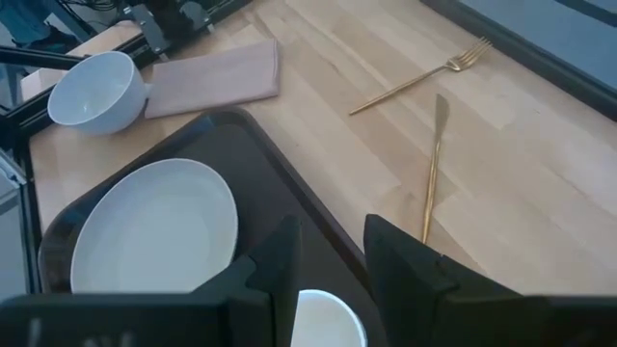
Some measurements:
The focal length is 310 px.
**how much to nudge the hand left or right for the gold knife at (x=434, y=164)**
right by 148 mm

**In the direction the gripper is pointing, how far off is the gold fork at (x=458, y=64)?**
~383 mm

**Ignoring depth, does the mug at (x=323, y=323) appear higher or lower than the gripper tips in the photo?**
lower

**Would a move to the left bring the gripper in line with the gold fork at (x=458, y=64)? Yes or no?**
no

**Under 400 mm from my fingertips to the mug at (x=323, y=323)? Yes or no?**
yes

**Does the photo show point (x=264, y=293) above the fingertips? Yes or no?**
no

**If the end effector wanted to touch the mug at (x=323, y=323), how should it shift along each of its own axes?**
right by 3 mm, then down by 161 mm, then forward by 112 mm

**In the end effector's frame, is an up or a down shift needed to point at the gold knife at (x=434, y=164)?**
down

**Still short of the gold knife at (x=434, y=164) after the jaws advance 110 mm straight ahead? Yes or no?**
yes

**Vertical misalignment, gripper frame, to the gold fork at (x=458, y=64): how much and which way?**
up by 47 mm

